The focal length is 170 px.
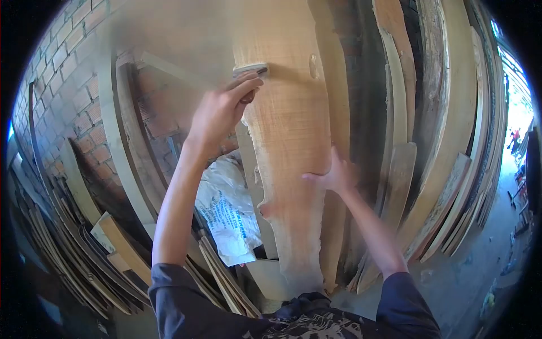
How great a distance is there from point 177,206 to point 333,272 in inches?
39.14

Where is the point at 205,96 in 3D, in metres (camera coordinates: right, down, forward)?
(-0.105, -0.114, 0.232)

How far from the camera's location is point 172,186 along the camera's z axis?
246 mm

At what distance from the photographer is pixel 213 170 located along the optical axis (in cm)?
89.6

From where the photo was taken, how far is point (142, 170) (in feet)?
2.24

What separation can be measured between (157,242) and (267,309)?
4.703ft

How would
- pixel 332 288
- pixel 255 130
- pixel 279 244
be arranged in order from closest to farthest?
pixel 255 130
pixel 279 244
pixel 332 288

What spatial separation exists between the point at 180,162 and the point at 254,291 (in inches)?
56.43

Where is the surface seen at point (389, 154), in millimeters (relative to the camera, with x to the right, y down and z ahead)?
(421, -64, 540)

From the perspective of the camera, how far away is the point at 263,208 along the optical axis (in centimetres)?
55.0

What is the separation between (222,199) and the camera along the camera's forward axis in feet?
3.12

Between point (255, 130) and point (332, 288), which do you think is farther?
point (332, 288)

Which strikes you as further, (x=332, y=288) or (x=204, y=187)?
(x=332, y=288)

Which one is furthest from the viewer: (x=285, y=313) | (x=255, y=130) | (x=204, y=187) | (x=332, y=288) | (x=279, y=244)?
(x=332, y=288)

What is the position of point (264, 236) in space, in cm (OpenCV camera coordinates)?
(-5.1, 31.2, 81.2)

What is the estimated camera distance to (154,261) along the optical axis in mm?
235

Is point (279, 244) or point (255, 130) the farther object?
point (279, 244)

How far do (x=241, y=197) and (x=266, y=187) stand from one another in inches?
13.69

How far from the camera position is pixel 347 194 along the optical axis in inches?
17.30

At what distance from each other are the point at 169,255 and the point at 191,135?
0.21m

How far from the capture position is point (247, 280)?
1.25m

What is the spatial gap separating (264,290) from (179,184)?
4.240 ft

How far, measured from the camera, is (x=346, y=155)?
0.53 meters
